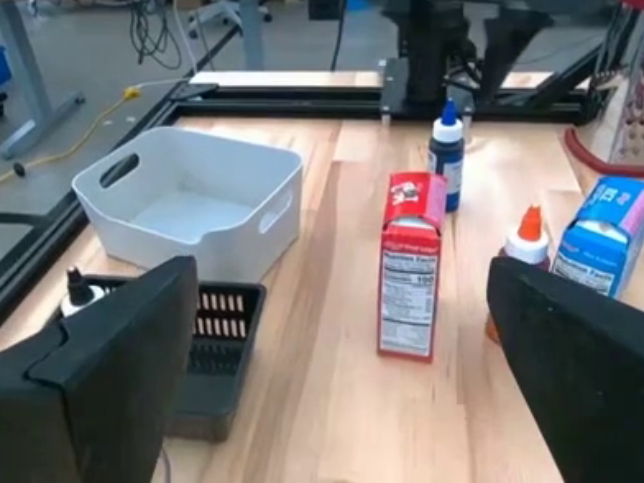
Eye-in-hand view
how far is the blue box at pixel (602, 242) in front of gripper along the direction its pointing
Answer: 19.1cm
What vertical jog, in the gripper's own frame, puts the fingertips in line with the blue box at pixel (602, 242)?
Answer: 8.1cm down
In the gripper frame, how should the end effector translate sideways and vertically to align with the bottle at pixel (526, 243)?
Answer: 14.4cm to the right and 10.1cm down
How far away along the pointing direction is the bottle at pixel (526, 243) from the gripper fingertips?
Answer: 23.1cm
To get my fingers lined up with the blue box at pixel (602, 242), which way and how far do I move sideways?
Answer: 17.1cm to the right
